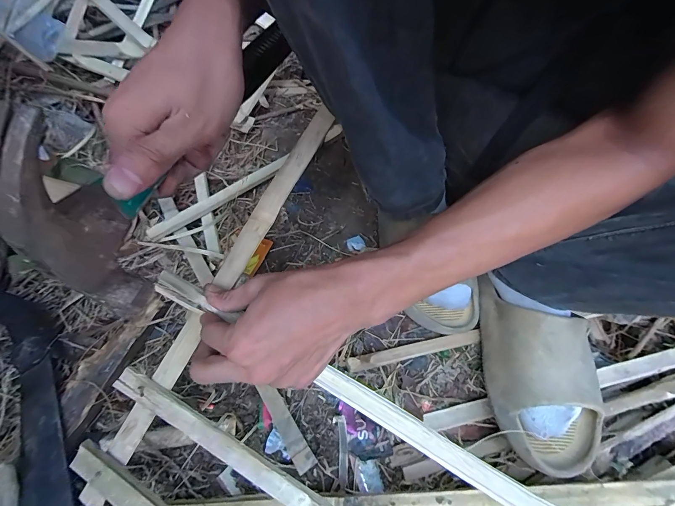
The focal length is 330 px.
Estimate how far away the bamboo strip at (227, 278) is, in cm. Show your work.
Edge pixels: (333, 116), (123, 462)
Physical size ≈ 38.0 cm
Size in pixels = √((333 − 123)² + (462 − 116)²) = 405 px
Depth = focal length × physical size ÷ size in pixels = 330 × 38.0 ÷ 405 = 31.0 cm
